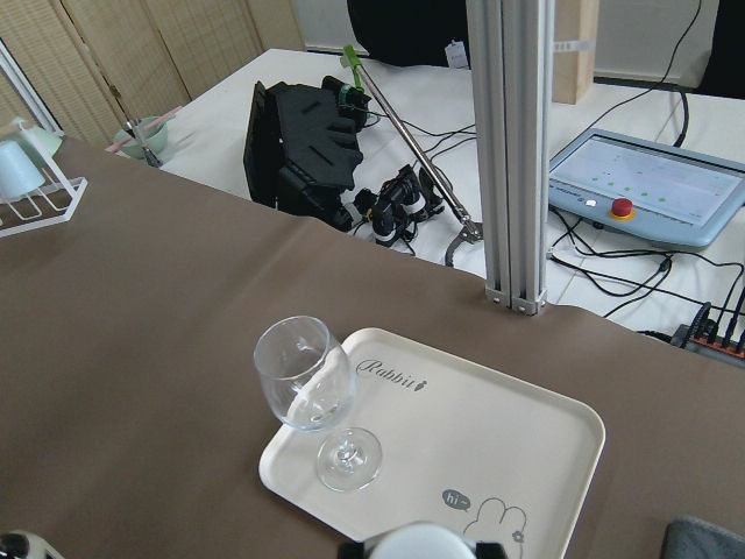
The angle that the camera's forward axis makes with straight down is 46°.
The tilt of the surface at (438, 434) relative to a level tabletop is 0°.
